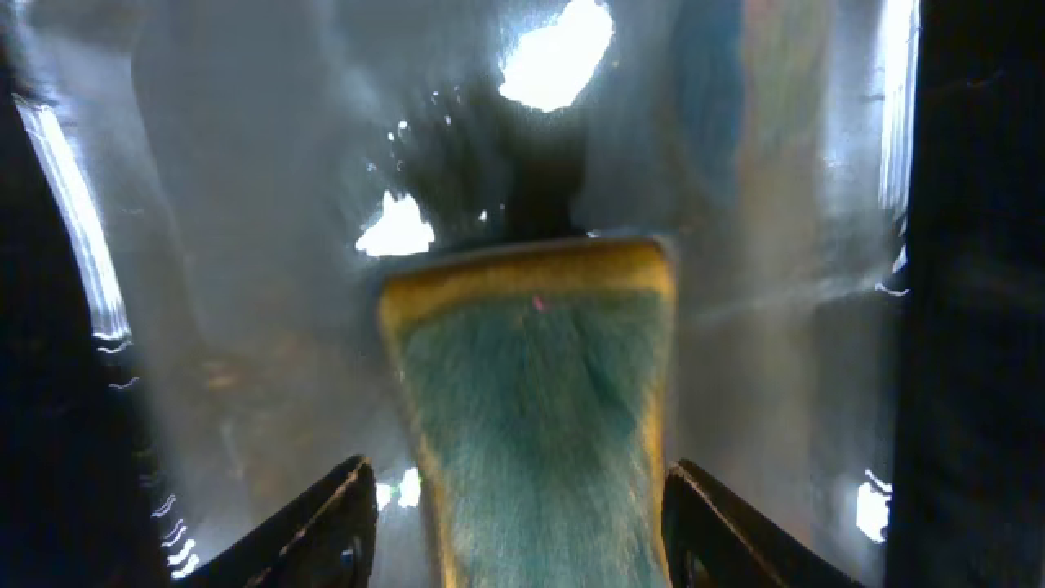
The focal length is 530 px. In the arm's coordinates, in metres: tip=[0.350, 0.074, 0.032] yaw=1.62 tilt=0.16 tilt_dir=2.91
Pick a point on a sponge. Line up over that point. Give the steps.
Sponge: at (531, 407)
Where the gripper would land: (512, 408)
Gap right in the image: about 0.005 m
Gap up in the image: about 0.001 m
Image right, in the arm's axes = (cos(yaw), sin(yaw)) = (cos(1.62), sin(1.62)) = (-0.049, 0.999)
Image up, in the arm's axes = (-sin(yaw), cos(yaw)) = (-0.999, -0.049)
Move = gap right * image right + gap up * image up = 0.005 * (-0.049, 0.999) + 0.001 * (-0.999, -0.049) = (-0.001, 0.005) m
Goal = tip + move = (0.350, 0.074) + (-0.001, 0.005) = (0.349, 0.079) m
Distance to move = sqrt((-0.001)^2 + 0.005^2) = 0.005 m
Lined up already (within 0.02 m)? 0.005 < 0.02, so yes
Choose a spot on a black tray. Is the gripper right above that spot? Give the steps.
Black tray: at (245, 245)
Where the gripper would land: (512, 408)
Gap right in the image: about -0.057 m
Gap up in the image: about 0.038 m
Image right, in the arm's axes = (cos(yaw), sin(yaw)) = (cos(1.62), sin(1.62)) = (-0.049, 0.999)
Image up, in the arm's axes = (-sin(yaw), cos(yaw)) = (-0.999, -0.049)
Move = gap right * image right + gap up * image up = -0.057 * (-0.049, 0.999) + 0.038 * (-0.999, -0.049) = (-0.035, -0.059) m
Goal = tip + move = (0.350, 0.074) + (-0.035, -0.059) = (0.315, 0.015) m
Distance to move = sqrt((-0.035)^2 + (-0.059)^2) = 0.069 m
Lined up (within 0.02 m)? 0.069 >= 0.02, so no
